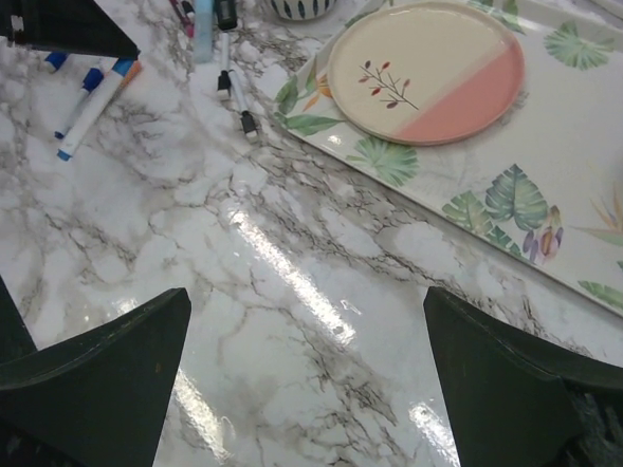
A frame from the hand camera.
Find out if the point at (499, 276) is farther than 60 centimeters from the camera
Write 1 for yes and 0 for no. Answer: 0
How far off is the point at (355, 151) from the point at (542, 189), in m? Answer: about 0.183 meters
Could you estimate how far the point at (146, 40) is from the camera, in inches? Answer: about 21.8 inches
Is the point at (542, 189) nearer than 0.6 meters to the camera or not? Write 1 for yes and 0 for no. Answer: 1
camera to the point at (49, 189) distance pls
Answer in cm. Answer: about 46.4 centimeters
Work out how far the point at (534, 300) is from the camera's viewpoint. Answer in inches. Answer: about 13.7 inches
